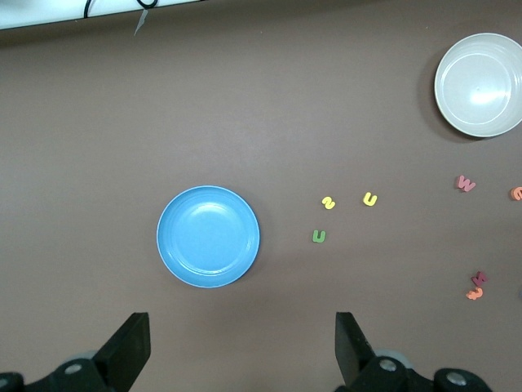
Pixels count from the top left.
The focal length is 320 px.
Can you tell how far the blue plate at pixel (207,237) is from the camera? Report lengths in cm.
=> 62.6cm
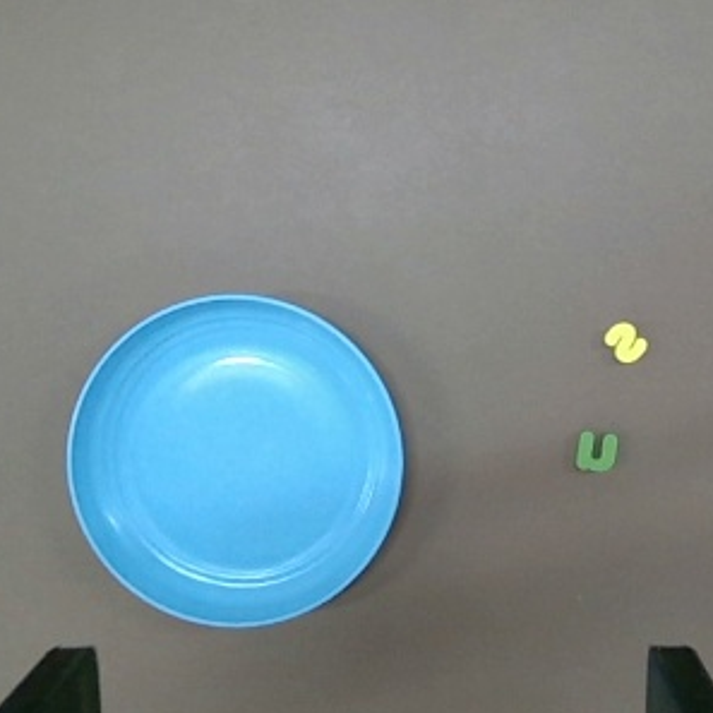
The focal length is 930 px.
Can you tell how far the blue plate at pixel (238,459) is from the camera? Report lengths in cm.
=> 56.7cm
